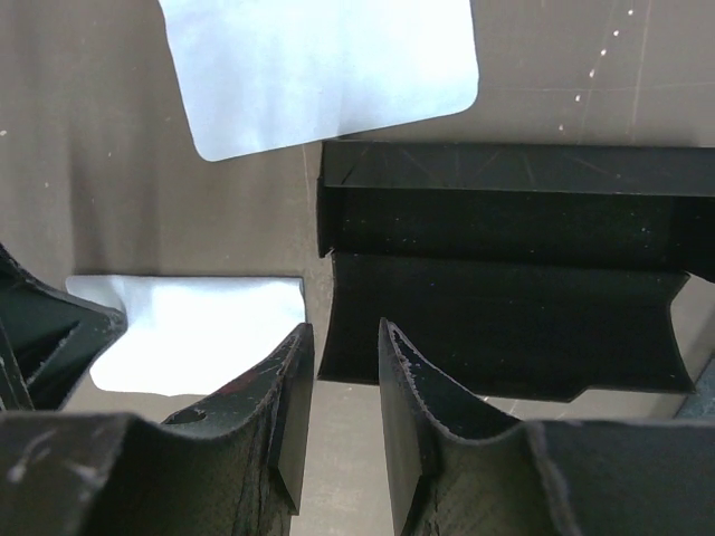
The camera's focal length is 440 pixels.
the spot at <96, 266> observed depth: 24.6 cm
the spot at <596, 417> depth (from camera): 22.1 cm
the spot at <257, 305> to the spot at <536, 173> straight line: 15.0 cm
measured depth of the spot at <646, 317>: 19.8 cm
